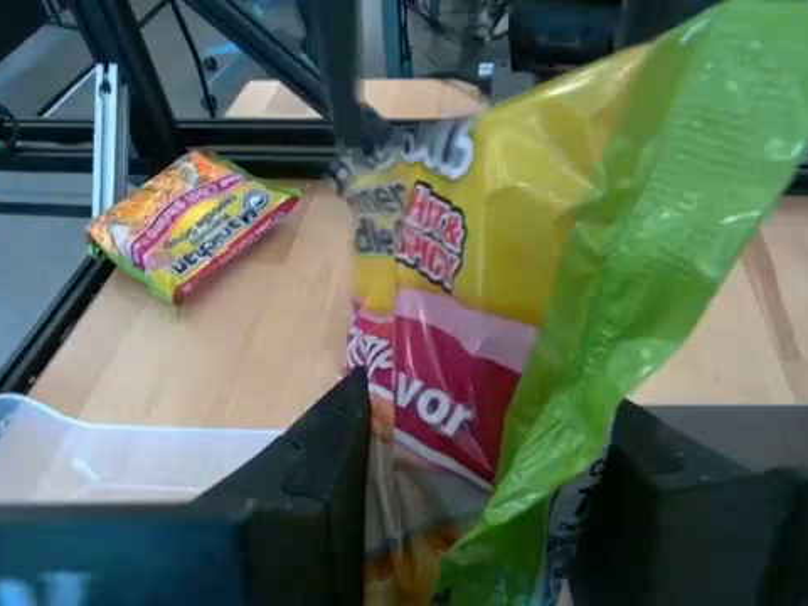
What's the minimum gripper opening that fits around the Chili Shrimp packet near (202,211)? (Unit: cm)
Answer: 11.8 cm.
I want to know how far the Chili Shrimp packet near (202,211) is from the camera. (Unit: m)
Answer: 0.419 m.
